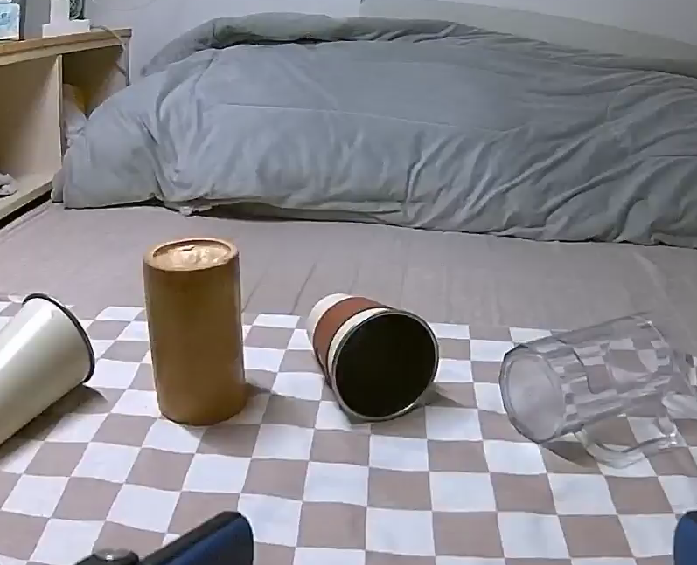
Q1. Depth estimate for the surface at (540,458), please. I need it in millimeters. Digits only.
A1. 426

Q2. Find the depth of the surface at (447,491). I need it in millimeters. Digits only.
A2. 397

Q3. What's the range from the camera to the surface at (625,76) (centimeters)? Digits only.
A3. 128

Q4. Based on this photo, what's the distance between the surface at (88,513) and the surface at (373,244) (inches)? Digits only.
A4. 30

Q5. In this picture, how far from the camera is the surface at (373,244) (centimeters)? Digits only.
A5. 107

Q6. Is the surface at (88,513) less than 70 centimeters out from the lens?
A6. Yep.

